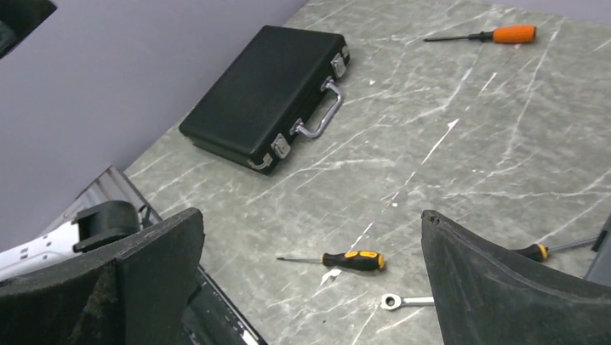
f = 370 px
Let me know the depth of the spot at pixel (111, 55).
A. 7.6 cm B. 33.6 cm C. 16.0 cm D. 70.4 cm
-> D
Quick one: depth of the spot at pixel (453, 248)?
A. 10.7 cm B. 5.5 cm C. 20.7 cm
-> A
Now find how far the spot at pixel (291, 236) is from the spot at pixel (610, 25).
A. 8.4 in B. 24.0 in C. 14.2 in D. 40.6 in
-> B
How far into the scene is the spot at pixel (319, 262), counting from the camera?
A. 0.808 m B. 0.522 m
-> B
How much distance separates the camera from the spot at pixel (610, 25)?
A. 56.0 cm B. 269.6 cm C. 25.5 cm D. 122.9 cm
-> A
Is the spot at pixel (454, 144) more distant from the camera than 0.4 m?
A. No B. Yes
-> B
